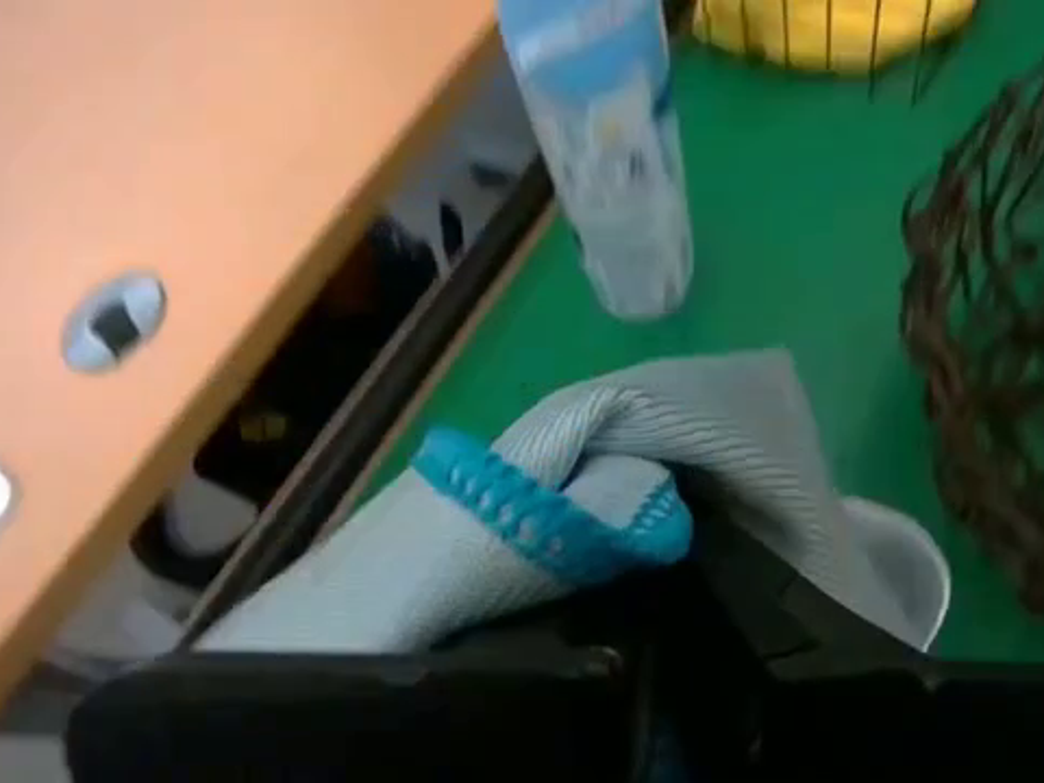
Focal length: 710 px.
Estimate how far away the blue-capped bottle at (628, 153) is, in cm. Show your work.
Physical size ≈ 5.6 cm
Edge pixels: (546, 164), (680, 147)
Size in the image = √((680 − 546)² + (164 − 147)²) = 135 px
Depth = focal length × physical size / size in the image = 710 × 5.6 / 135 = 29.5 cm
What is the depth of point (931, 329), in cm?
21.9
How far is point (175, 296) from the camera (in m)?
0.443
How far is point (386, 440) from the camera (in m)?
0.384
